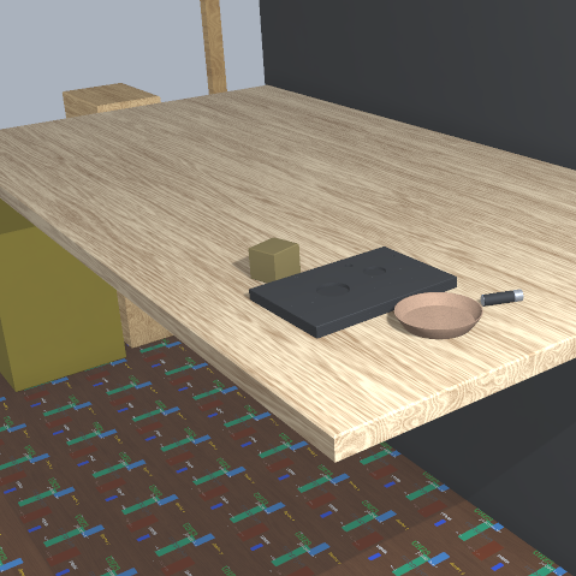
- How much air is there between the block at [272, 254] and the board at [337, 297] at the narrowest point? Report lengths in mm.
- ~13 mm
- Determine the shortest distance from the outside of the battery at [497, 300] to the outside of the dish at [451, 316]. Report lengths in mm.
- ~21 mm
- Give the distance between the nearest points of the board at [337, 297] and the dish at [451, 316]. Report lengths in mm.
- ~12 mm
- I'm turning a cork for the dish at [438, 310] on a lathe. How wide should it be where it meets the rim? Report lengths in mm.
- ~98 mm
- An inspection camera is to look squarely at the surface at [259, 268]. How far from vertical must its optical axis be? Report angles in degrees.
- ~90°
